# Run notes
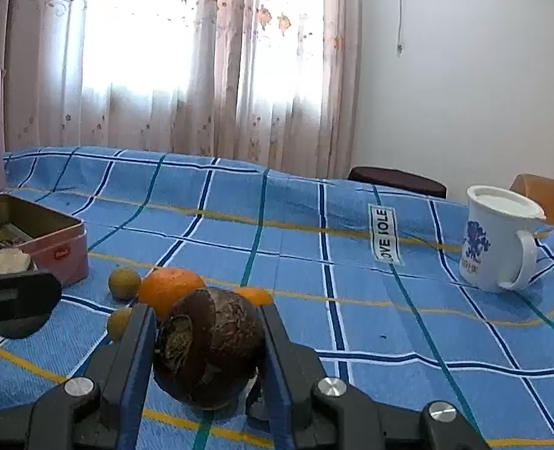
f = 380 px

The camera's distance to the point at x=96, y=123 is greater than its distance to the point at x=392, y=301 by 0.86 meters.
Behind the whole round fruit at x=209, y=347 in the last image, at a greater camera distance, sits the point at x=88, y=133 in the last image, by 1.07 meters.
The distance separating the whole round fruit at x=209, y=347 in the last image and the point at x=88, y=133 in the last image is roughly 1.29 meters.
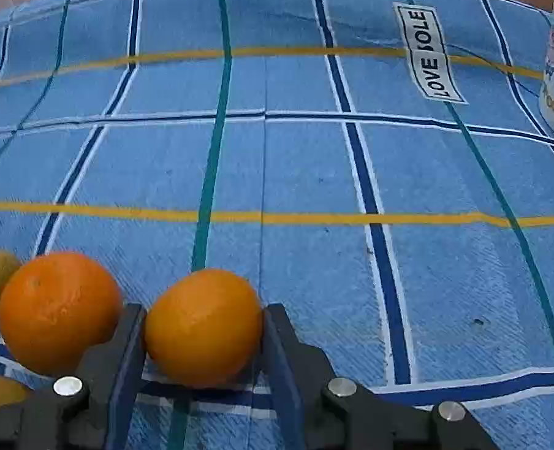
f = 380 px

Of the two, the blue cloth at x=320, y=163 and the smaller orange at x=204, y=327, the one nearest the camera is the smaller orange.
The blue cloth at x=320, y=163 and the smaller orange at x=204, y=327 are 0.11 meters apart.
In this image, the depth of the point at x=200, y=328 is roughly 0.10 meters.
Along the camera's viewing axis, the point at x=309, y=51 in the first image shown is 2.07 meters out.
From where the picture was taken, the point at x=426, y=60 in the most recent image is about 0.25 meters away.
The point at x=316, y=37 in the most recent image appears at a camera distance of 0.26 meters.
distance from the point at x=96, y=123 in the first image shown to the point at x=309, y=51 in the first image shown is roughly 1.39 meters
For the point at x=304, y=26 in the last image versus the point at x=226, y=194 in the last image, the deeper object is the point at x=304, y=26 in the last image.
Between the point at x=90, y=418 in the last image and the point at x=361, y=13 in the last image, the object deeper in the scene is the point at x=361, y=13 in the last image.
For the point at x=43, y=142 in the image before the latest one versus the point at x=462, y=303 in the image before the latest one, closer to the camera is the point at x=462, y=303 in the image before the latest one.
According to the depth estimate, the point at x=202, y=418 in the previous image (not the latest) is 0.17 meters from the camera.
